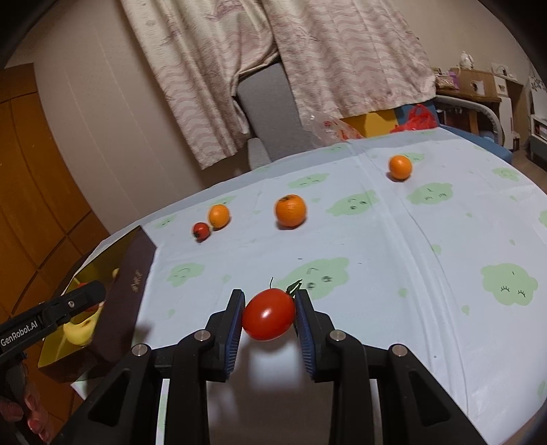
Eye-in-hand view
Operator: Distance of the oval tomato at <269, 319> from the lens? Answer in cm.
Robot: 10.3 cm
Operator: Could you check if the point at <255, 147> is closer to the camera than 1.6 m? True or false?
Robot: true
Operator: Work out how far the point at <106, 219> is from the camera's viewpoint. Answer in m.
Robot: 1.409 m
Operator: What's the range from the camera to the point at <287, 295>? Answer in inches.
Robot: 4.6 in
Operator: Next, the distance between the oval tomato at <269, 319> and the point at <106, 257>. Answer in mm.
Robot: 447 mm
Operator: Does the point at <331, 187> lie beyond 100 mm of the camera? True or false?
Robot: true
